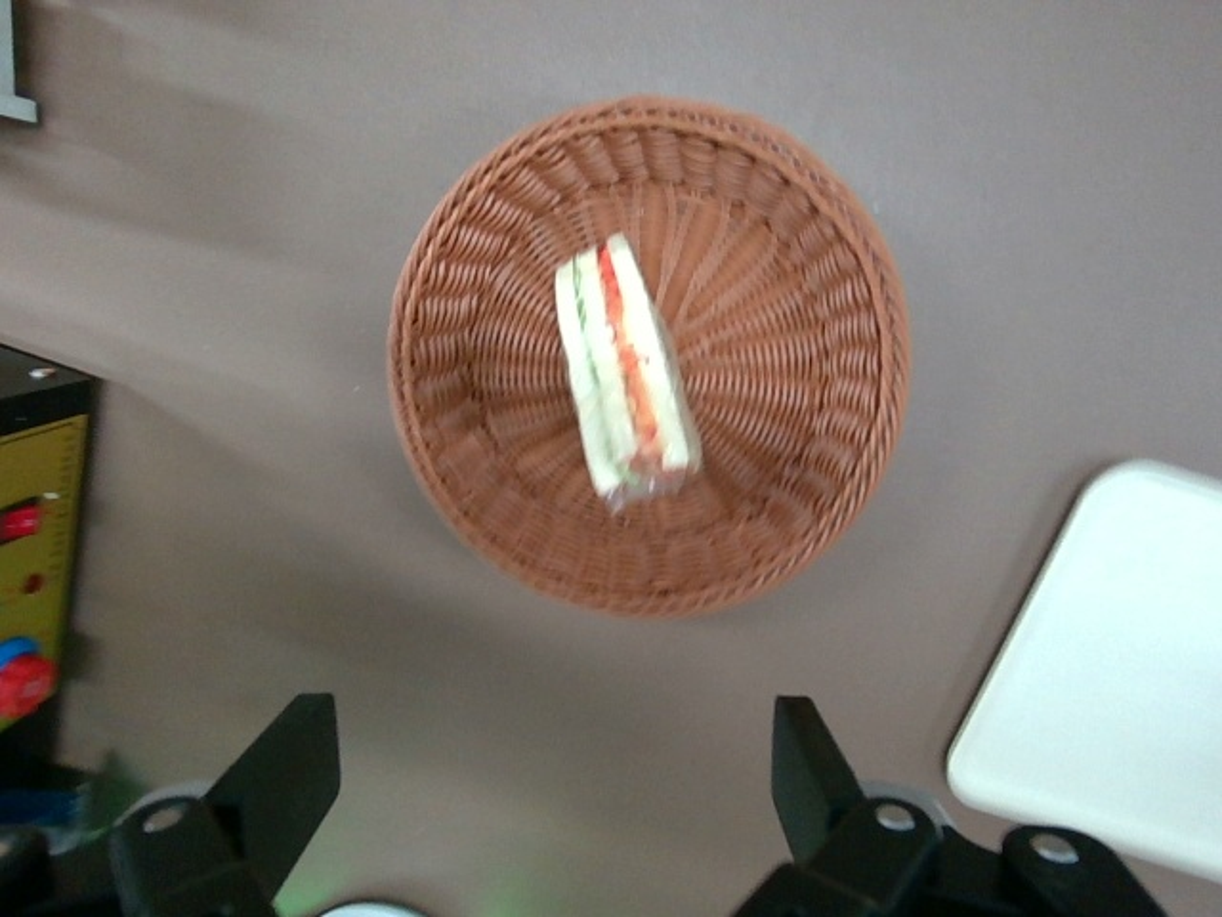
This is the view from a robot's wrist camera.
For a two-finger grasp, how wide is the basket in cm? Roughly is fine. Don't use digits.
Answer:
Twenty-nine centimetres.
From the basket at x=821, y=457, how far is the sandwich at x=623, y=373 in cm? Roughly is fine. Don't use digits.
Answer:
Fifteen centimetres.
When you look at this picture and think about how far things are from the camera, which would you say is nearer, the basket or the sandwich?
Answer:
The sandwich.
